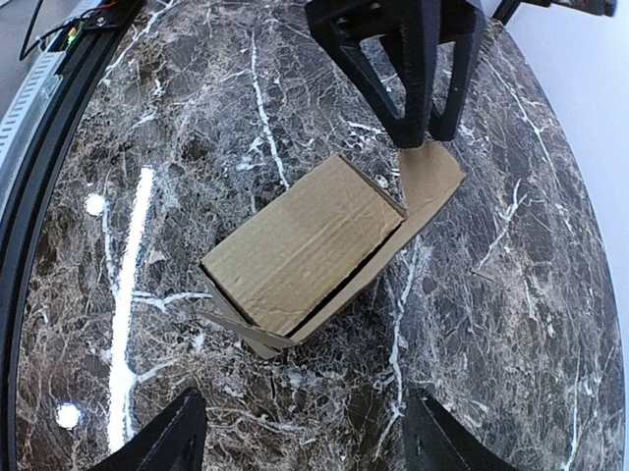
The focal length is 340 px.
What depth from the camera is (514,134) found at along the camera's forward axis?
0.40 meters

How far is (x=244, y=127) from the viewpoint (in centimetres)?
32.7

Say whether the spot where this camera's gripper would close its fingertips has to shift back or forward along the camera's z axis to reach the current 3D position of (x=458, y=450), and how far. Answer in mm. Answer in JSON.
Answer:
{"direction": "back", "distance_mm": 35}

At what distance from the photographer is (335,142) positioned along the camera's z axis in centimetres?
33.8

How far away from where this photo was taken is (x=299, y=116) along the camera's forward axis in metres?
0.34

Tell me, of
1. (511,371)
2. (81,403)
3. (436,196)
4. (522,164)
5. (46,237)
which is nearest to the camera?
(436,196)

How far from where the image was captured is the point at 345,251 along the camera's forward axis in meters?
0.18

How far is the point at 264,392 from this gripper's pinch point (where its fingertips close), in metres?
0.16

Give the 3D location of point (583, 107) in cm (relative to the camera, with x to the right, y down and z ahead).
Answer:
(48.9, -22.7, 42.1)

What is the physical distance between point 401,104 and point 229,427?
0.39 m

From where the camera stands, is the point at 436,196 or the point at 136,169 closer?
the point at 436,196

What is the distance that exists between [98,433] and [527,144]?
0.60 m

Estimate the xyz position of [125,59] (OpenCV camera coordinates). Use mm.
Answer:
(-227, -224, 343)

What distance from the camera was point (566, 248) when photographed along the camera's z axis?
0.34m

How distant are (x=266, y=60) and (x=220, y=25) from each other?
0.339ft

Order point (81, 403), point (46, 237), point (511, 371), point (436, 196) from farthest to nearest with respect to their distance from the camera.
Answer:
point (511, 371), point (46, 237), point (81, 403), point (436, 196)

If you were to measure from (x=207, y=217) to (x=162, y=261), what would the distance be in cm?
5.5

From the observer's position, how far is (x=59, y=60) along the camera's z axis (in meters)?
0.33

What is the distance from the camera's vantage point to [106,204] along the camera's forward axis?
272 mm

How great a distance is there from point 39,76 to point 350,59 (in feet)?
1.39

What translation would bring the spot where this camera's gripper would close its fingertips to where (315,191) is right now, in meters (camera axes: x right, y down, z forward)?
(0.006, -0.077, 0.098)

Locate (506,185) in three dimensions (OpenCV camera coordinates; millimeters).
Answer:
(248, -62, 361)

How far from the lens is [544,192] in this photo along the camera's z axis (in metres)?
0.37

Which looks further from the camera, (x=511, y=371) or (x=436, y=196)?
(x=511, y=371)

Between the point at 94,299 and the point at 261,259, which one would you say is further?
the point at 94,299

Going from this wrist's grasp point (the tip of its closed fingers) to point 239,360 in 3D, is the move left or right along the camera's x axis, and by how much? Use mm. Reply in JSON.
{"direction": "left", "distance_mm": 51}

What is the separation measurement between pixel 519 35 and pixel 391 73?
1.516ft
